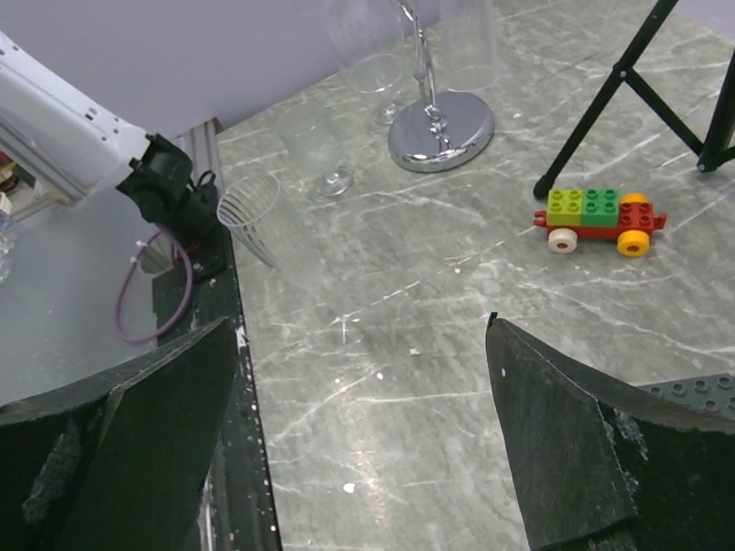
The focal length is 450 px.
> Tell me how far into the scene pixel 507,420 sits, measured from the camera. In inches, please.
5.0
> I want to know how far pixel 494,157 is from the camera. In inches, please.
22.7
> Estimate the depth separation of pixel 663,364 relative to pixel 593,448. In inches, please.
12.0
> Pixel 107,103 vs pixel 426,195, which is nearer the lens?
pixel 426,195
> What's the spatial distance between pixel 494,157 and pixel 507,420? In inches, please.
19.8
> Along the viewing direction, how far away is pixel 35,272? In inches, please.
29.9
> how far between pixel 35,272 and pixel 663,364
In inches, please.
35.8
